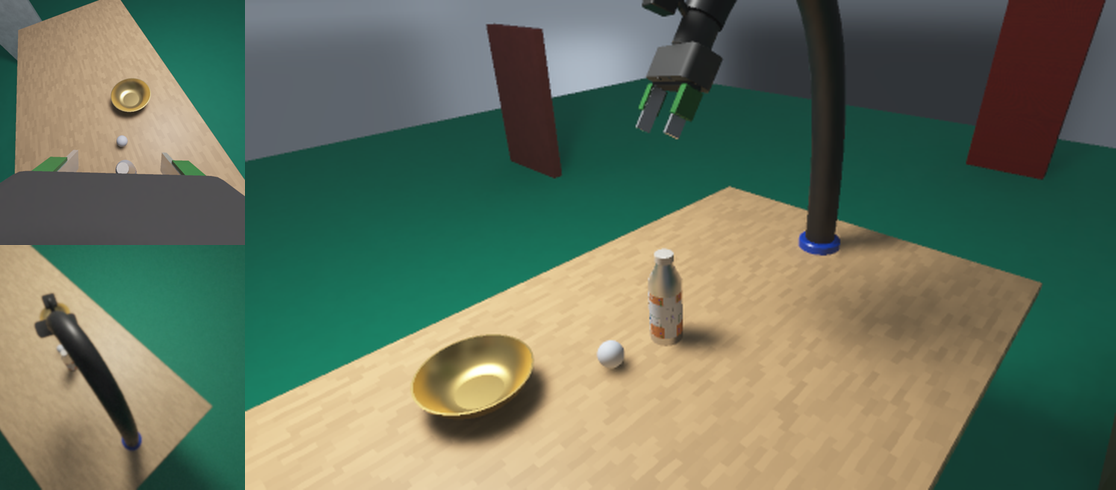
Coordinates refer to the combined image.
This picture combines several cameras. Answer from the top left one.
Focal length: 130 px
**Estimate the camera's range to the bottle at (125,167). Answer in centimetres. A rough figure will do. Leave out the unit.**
33

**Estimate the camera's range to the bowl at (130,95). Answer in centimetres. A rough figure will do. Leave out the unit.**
60

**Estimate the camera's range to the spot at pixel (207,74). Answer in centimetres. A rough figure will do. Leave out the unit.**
141

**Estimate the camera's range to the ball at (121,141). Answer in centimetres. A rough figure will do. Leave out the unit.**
48

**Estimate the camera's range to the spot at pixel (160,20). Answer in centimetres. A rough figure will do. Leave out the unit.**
188

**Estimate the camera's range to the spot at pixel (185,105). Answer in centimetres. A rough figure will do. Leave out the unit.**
54

